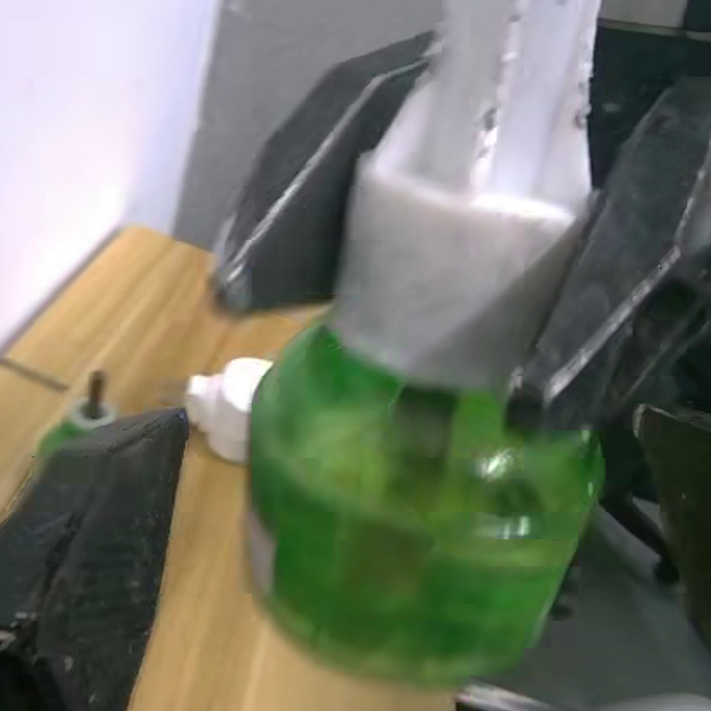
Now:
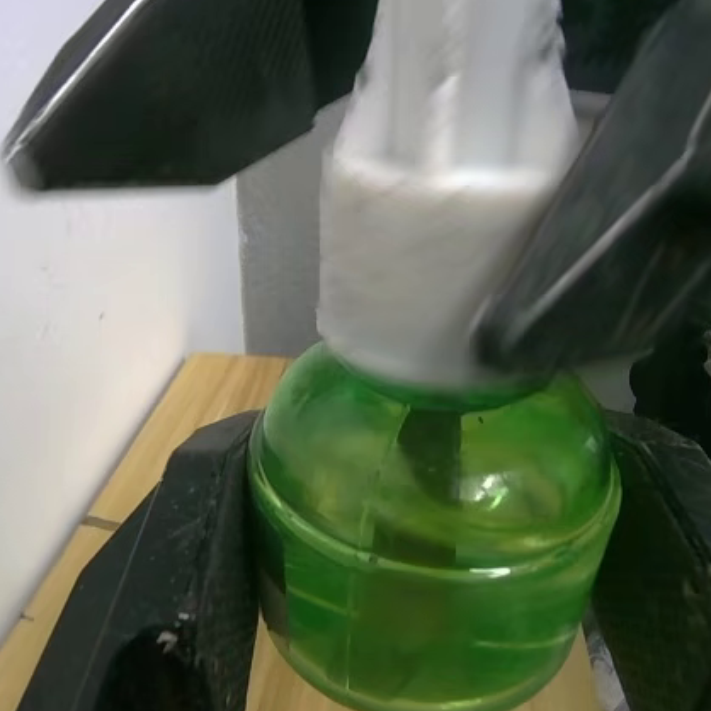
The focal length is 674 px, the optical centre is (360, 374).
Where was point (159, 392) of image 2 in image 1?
[89, 255]
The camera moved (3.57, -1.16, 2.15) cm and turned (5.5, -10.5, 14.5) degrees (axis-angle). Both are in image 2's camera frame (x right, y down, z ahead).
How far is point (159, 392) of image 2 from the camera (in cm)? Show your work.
In image 1: (89, 255)
Lens distortion: small
Corrected for the turn = (89, 255) rotated by (-5.5, 10.5, -14.5) degrees = (213, 377)
Parallax in x = 213 - 159 = 54 px
Pixels from centre = 213 - 360 = -147 px
Depth = (focal length * move right - pixels from centre * move ahead) / parallax = (674 * 3.57 - (-147) * 2.15) / 54 = (2406.18 - (-316.05)) / 54 = 2722.23 / 54 = 50.4 cm
